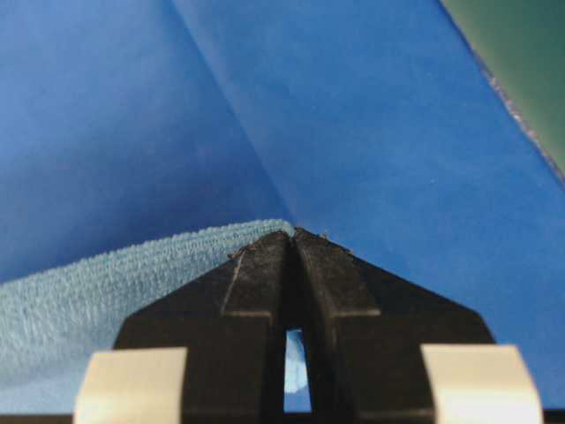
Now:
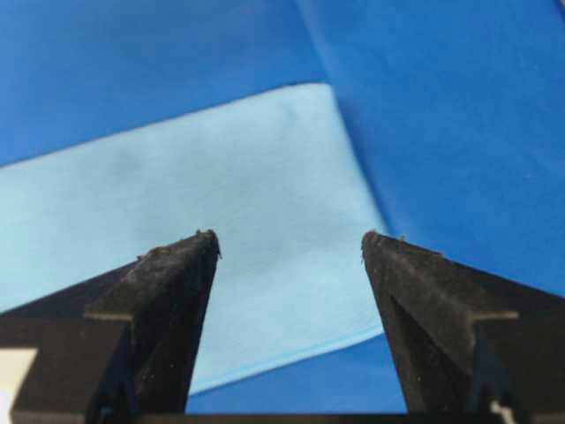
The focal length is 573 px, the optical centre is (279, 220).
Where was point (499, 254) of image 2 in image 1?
[368, 245]
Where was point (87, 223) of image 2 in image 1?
out of view
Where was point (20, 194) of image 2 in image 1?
out of view
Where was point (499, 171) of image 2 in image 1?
[357, 166]
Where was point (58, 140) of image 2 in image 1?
out of view
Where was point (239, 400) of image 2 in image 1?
out of view
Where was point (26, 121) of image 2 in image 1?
out of view
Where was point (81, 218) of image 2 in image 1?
out of view
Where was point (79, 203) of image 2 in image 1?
out of view
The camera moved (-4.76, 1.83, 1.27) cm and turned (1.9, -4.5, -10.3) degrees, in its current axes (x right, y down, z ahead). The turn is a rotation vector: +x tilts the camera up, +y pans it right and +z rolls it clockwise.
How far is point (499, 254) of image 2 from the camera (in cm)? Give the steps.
Same point in image 1: (368, 245)
Lens distortion: small
Corrected for the turn = (368, 245) rotated by (-1.9, 4.5, 10.3) degrees = (407, 284)
Parallax in x = 407 − 499 = -92 px
Pixels from centre = 407 − 279 = 128 px
Depth = (focal length × move right − pixels from centre × move ahead) / parallax = (573 × (-4.76) − 128 × 1.27) / (-92) = (-2727.48 − 162.56) / (-92) = -2890.04 / (-92) = 31.4 cm
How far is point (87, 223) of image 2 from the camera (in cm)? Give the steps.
Same point in image 1: out of view, so can't triangulate
Estimated depth ≈ 29.5 cm
